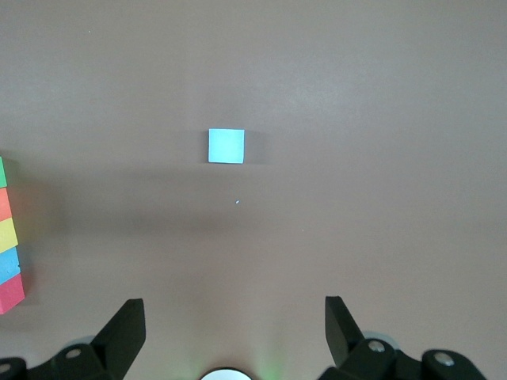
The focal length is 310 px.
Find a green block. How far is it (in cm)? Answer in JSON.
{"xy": [2, 170], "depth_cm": 59.3}
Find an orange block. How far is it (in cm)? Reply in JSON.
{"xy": [5, 214], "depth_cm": 60.2}
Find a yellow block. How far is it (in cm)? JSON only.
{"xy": [8, 233], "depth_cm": 60.9}
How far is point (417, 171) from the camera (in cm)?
60.7
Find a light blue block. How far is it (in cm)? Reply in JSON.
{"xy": [226, 142], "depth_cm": 53.4}
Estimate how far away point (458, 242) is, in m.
0.64
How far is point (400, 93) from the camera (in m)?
0.58
